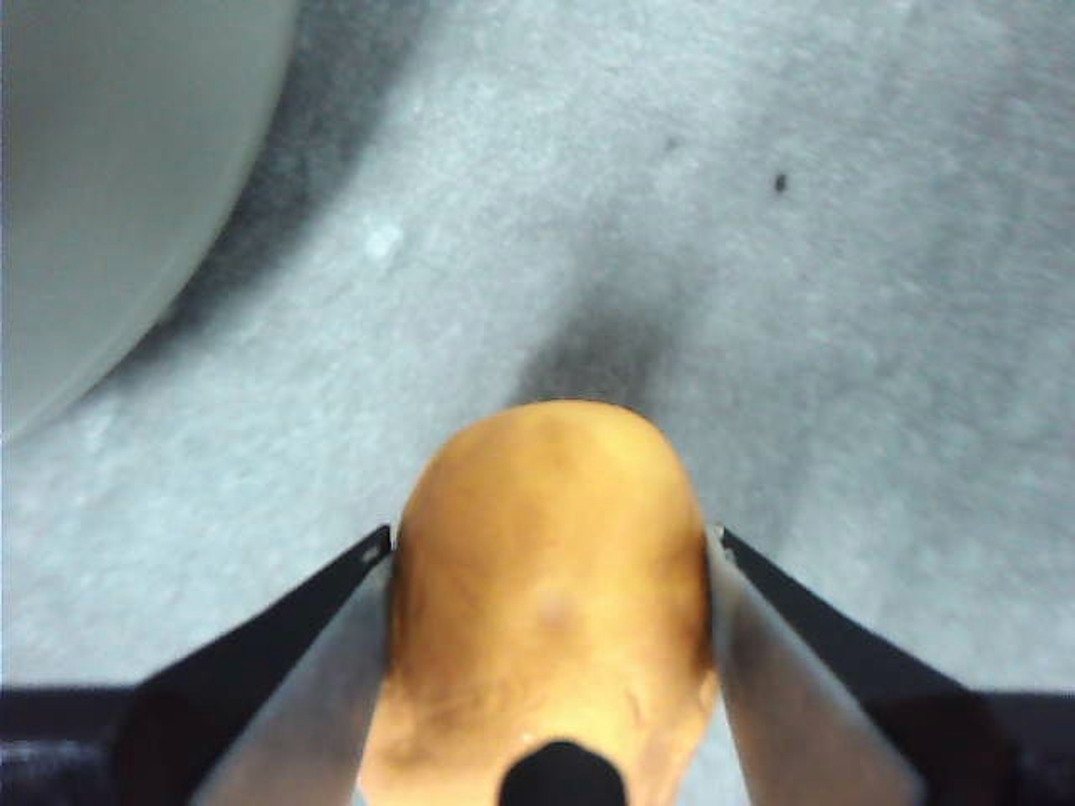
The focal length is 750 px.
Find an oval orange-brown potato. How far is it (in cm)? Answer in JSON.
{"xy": [550, 583], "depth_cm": 10.7}
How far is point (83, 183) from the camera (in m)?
0.140
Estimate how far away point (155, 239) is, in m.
0.134
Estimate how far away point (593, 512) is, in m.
0.112
